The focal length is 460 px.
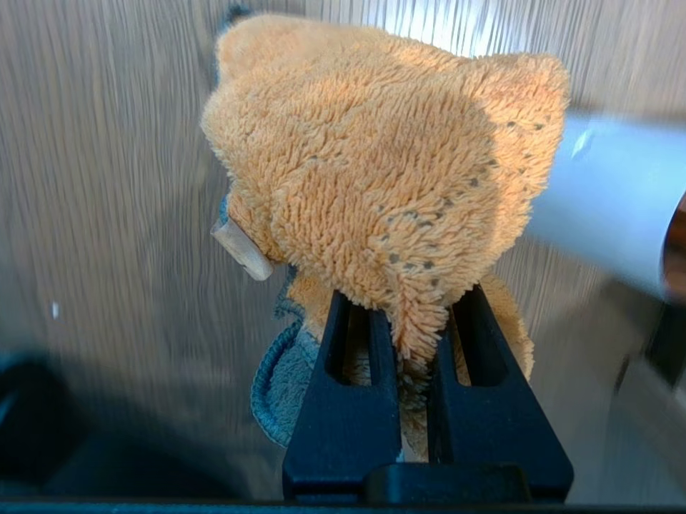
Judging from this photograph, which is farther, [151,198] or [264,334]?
[264,334]

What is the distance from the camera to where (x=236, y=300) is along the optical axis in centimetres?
44.4

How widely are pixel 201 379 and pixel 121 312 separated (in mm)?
107

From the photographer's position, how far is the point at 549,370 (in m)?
0.478

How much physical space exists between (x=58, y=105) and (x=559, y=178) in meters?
0.384

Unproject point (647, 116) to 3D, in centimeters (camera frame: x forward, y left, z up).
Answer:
(37.4, -26.0, 12.1)

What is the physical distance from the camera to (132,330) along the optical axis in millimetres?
460

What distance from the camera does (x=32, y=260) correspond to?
0.431 metres

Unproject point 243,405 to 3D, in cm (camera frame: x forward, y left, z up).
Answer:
(49.6, 11.0, -16.1)

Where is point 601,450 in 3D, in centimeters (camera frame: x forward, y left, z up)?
(53.3, -31.3, -23.7)

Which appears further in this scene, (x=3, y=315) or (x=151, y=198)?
(x=3, y=315)

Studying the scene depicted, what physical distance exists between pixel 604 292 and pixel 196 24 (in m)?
0.444

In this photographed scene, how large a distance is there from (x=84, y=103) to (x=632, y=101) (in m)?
0.457

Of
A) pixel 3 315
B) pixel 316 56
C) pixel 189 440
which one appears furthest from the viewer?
pixel 189 440

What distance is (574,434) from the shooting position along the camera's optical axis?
51.9 cm

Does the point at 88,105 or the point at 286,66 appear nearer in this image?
the point at 286,66

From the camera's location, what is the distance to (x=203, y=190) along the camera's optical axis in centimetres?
40.2

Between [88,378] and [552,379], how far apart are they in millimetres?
498

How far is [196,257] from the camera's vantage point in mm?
427

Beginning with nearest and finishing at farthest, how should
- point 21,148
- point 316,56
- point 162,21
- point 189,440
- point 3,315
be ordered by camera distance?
point 316,56 < point 162,21 < point 21,148 < point 3,315 < point 189,440

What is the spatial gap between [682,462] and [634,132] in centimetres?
34.1

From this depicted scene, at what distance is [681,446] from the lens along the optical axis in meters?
0.387

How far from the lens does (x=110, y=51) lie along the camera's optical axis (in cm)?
35.8
